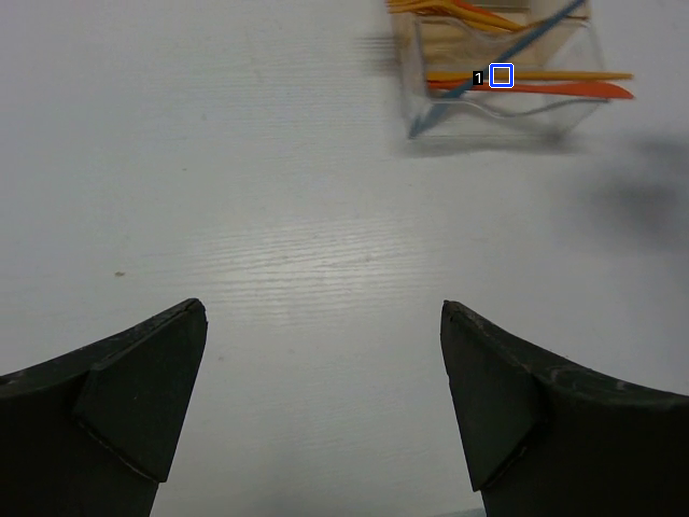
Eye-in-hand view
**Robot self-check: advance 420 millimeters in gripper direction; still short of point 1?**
No

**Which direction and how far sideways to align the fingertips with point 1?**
Right: 148 millimeters

